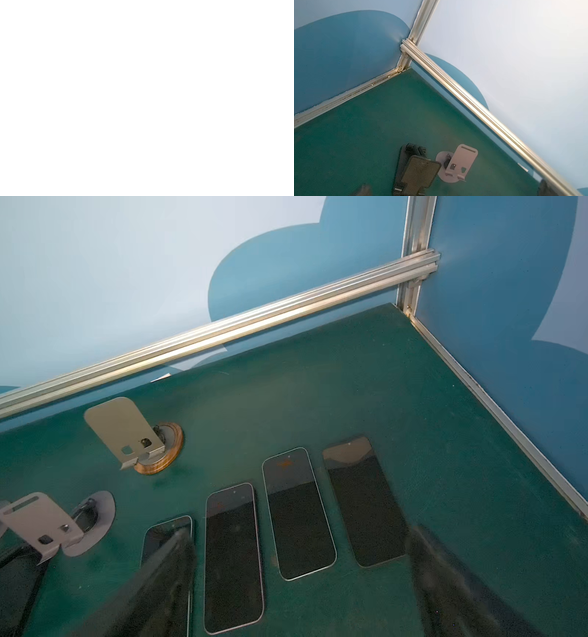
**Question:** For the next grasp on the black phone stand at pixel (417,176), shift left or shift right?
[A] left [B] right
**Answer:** A

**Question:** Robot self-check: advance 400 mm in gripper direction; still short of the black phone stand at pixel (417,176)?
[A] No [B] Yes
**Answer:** A

